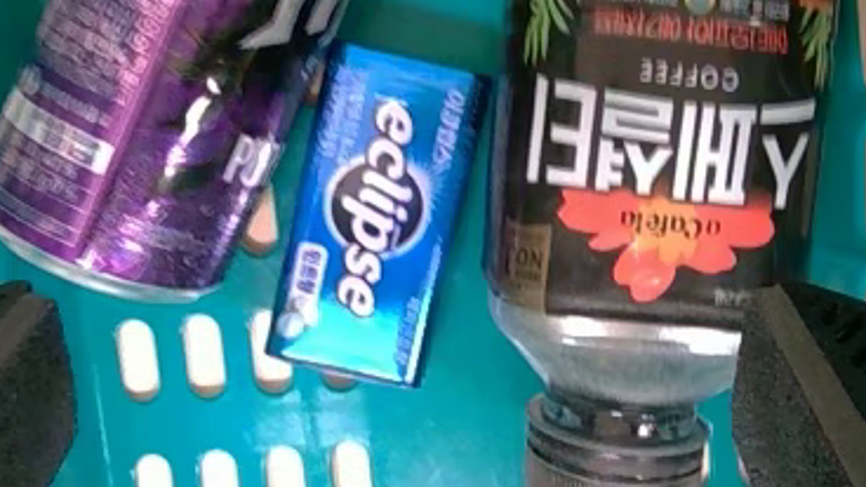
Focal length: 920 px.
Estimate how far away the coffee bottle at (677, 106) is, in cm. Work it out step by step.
Real size ≈ 6.2 cm
Opposite edges: (496, 87), (817, 121)
Size in the image = √((817 − 496)² + (121 − 87)²) = 323 px
Depth = focal length × real size ÷ size in the image = 920 × 6.2 ÷ 323 = 17.7 cm
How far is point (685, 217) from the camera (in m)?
0.169
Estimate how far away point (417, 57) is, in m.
0.227
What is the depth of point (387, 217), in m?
0.212
